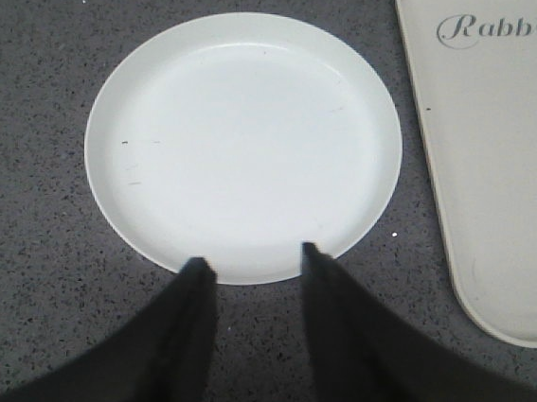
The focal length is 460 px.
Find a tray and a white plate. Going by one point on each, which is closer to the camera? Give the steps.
Tray: at (480, 32), depth ≈ 32.8 cm
White plate: at (242, 143), depth ≈ 29.4 cm
Depths: 29.4 < 32.8
Answer: white plate
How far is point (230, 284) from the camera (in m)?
0.241
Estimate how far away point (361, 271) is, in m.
0.257
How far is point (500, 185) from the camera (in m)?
0.277
